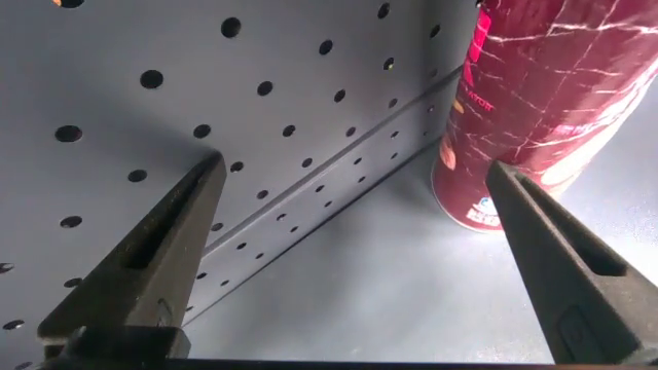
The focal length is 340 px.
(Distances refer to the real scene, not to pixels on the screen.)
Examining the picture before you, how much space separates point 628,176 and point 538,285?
0.16 m

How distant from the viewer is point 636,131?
20.8 cm

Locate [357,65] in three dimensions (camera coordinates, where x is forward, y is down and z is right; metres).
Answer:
(0.128, -0.046, 0.010)

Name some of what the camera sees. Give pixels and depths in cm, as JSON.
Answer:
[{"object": "grey shelf", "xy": [360, 299], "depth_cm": 19.7}, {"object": "maroon chip can", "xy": [545, 94], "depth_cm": 10.2}, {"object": "pegboard", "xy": [123, 62], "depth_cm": 8.1}]

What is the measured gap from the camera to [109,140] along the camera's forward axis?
0.308 ft

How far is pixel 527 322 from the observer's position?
0.18 meters

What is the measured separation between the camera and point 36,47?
70 millimetres

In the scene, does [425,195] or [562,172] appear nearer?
[562,172]

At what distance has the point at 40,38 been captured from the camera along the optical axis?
0.227ft

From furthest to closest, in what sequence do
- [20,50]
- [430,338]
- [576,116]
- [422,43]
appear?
[430,338] > [422,43] > [576,116] > [20,50]

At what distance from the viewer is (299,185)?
0.17 m

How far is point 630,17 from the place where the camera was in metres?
0.08

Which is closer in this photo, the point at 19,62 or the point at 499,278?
the point at 19,62

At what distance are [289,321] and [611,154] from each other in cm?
21.5

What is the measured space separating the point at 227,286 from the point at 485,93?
0.17 metres

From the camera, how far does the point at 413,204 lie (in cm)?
21.4

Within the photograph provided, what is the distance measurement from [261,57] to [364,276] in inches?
5.55

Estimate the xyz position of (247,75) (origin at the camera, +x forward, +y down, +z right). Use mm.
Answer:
(104, -34, -25)
